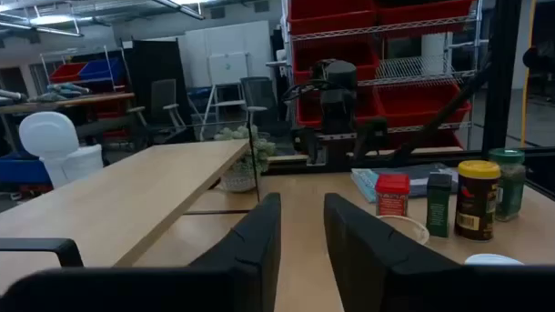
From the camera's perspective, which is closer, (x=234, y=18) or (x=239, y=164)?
(x=239, y=164)

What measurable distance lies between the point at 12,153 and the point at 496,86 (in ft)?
12.374

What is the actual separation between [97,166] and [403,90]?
103.28 inches

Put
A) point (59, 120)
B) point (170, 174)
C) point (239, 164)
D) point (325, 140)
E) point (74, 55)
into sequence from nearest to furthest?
point (170, 174) → point (325, 140) → point (239, 164) → point (59, 120) → point (74, 55)

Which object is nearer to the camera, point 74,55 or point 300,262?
point 300,262

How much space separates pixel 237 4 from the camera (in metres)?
4.367

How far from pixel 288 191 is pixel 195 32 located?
14.216 ft

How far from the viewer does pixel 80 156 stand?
8.088 feet

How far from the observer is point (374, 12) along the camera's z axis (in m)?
1.937

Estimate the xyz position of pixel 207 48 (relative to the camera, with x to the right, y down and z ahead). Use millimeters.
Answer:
(-1036, -1597, 4391)

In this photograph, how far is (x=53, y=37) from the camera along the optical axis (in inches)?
174.00

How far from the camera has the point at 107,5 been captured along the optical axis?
14.205ft

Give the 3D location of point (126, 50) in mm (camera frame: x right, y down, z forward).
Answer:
(-1926, -1341, 3739)

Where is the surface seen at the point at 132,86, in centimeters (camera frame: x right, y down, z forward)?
(-186.4, -88.7, 378.4)

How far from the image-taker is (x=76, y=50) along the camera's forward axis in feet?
14.671

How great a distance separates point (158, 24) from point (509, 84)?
4834 mm

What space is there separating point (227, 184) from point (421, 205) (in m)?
0.402

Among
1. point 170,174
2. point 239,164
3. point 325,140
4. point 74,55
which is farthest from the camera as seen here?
point 74,55

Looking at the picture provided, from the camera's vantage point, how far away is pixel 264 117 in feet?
11.215

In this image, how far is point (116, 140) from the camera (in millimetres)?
3613

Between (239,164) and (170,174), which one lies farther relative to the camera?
(239,164)

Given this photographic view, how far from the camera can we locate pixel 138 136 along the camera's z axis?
3.508 metres

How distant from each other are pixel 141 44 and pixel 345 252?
14.605 feet
